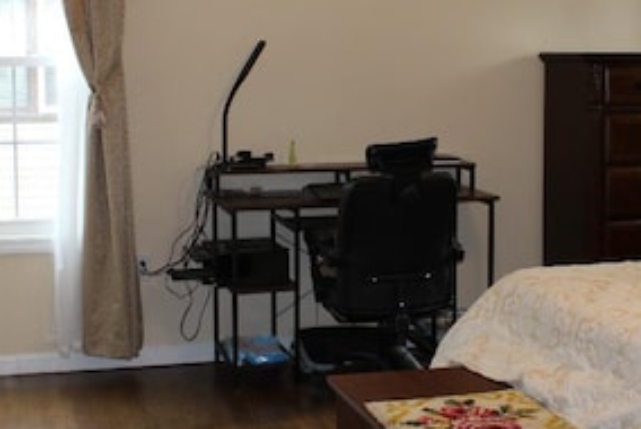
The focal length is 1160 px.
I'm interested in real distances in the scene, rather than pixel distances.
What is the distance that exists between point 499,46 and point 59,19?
2.05 meters

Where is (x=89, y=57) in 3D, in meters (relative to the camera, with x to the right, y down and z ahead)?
(-0.98, -0.67, 4.96)

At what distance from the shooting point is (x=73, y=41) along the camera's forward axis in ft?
16.2

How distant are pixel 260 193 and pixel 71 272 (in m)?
0.89

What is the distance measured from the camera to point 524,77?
558cm

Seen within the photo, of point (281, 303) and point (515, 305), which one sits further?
point (281, 303)

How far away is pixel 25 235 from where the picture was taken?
204 inches

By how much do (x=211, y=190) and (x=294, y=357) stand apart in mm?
820

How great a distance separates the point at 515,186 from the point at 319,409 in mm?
1646

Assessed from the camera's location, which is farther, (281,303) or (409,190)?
(281,303)

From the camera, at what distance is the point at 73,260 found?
511 cm

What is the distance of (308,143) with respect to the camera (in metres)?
5.35

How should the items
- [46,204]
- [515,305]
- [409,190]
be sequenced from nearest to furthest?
[515,305] < [409,190] < [46,204]

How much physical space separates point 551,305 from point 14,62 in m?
2.83

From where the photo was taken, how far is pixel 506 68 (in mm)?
5554

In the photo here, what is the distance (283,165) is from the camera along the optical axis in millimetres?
5222

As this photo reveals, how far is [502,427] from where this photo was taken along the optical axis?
2.90 m

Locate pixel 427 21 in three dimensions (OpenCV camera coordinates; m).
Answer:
(0.51, -0.91, 5.43)

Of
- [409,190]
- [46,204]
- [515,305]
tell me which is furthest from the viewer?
[46,204]

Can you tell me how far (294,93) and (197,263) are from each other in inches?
34.7

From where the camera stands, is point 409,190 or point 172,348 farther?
point 172,348

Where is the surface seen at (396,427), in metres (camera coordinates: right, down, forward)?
(0.19, 0.53, 2.94)

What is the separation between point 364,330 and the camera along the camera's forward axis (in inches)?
211
